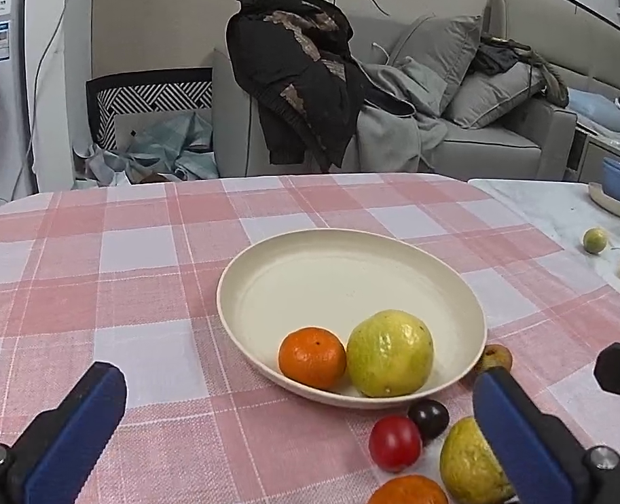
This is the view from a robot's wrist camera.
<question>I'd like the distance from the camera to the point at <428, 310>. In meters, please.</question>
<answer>Roughly 0.328 meters.</answer>
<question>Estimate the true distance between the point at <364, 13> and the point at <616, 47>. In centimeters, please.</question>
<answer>Roughly 220.2 centimeters.</answer>
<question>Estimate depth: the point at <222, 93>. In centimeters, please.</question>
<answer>Estimated at 141.6 centimeters.</answer>
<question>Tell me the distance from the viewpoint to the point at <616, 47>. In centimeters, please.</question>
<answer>It's roughly 222.3 centimeters from the lens.</answer>
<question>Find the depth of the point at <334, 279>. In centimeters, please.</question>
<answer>35.1 centimeters from the camera.</answer>
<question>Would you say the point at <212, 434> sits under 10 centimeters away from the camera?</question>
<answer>No</answer>
